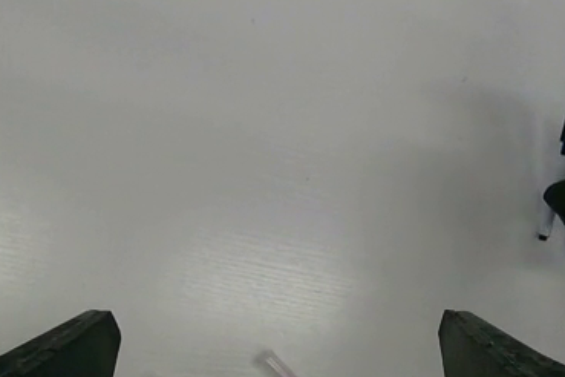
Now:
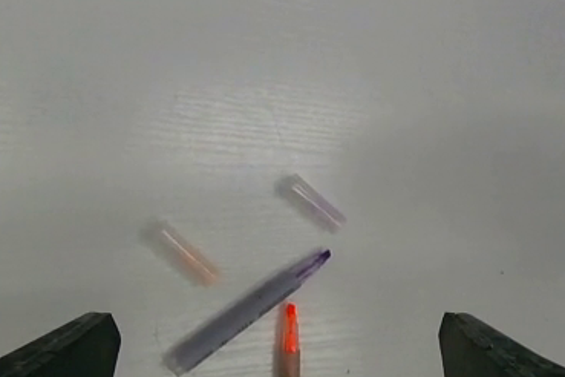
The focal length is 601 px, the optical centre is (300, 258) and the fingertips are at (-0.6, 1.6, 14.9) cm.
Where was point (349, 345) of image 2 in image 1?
out of view
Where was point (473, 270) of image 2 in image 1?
out of view
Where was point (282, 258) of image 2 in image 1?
out of view
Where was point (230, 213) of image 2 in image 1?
[213, 376]
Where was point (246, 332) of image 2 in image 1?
out of view
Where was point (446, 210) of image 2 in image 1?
out of view
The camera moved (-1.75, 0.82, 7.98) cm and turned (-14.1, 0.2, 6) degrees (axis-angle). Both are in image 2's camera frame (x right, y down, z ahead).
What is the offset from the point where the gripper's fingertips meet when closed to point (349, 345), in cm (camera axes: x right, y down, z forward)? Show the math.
Same point in image 1: out of view, so can't triangulate
Depth by eye ≈ 35.3 cm
Right of the camera = (x - centre x) · depth / focal length = (349 - 300) · 35.3 / 601 = 2.9 cm
Down from the camera = (y - centre y) · depth / focal length = (345 - 258) · 35.3 / 601 = 5.1 cm
From the fingertips = (right, down, depth) - fingertips = (2.9, 5.1, 35.3) - (-0.6, 1.6, 14.9) = (3.5, 3.5, 20.4) cm
Would closing now pinch that exact spot? no
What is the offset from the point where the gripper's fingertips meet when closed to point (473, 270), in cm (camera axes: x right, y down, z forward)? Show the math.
Same point in image 1: out of view, so can't triangulate
Depth by eye ≈ 38.8 cm
Right of the camera = (x - centre x) · depth / focal length = (473 - 300) · 38.8 / 601 = 11.2 cm
Down from the camera = (y - centre y) · depth / focal length = (270 - 258) · 38.8 / 601 = 0.8 cm
From the fingertips = (right, down, depth) - fingertips = (11.2, 0.8, 38.8) - (-0.6, 1.6, 14.9) = (11.8, -0.8, 23.9) cm
Would closing now pinch that exact spot? no
